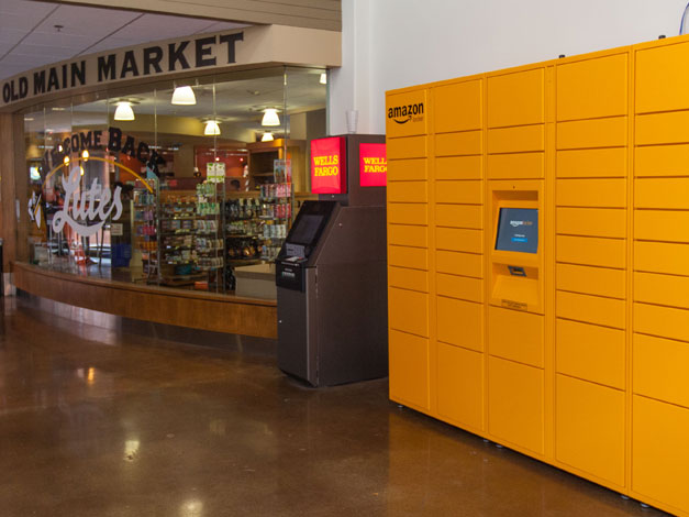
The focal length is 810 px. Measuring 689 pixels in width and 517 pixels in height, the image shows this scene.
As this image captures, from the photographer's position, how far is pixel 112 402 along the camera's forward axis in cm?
514

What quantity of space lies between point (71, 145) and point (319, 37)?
12.0ft

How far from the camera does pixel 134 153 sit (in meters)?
7.90

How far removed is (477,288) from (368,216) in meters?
1.52

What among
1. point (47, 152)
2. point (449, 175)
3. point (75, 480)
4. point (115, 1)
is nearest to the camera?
point (75, 480)

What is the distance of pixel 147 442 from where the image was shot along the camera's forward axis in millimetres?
4334

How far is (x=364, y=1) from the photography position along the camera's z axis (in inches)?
260

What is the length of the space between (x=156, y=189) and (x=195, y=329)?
1.55m

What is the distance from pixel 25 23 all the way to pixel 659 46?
5.40 metres

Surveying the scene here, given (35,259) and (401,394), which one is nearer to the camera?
(401,394)

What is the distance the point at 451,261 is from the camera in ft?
14.8

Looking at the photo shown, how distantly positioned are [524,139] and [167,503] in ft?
7.82

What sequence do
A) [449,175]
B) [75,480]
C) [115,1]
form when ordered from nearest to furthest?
[75,480] → [449,175] → [115,1]

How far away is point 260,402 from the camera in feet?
17.0

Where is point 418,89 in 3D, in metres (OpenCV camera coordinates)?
(0.42, -0.98, 4.70)

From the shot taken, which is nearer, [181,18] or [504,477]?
[504,477]

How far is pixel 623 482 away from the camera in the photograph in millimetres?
3566

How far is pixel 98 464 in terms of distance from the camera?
399cm

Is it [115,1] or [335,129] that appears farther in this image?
[335,129]

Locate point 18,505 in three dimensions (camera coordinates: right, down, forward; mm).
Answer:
(-1427, 1078, 3483)

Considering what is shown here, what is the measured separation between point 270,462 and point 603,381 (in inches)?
64.9

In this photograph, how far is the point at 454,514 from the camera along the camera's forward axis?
11.3 ft

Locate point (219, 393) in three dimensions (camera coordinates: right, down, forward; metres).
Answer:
(-0.84, 0.90, 5.38)
